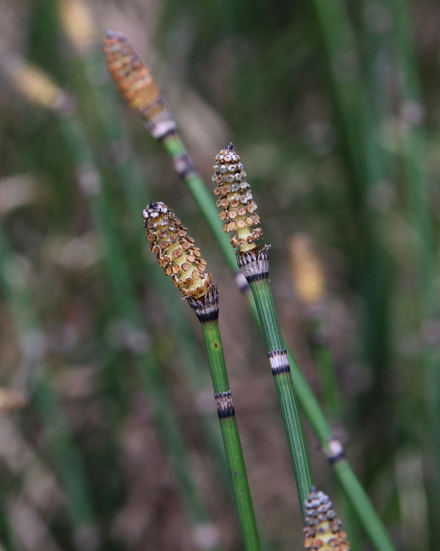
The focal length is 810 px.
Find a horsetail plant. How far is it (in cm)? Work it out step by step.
Pixel: (265, 303)
Opposite edges: (226, 148), (303, 515)
Size in pixels = √((303 - 226)² + (515 - 148)²) = 375 px
Actual size ≈ 6.4 cm
Distance from the camera = focal length × actual size / size in pixels = 810 × 6.4 / 375 = 13.8 cm
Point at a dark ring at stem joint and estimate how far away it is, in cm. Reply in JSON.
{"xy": [254, 263], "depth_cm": 13.7}
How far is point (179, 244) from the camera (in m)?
0.135
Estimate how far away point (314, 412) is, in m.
0.173
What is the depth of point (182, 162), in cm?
16.6
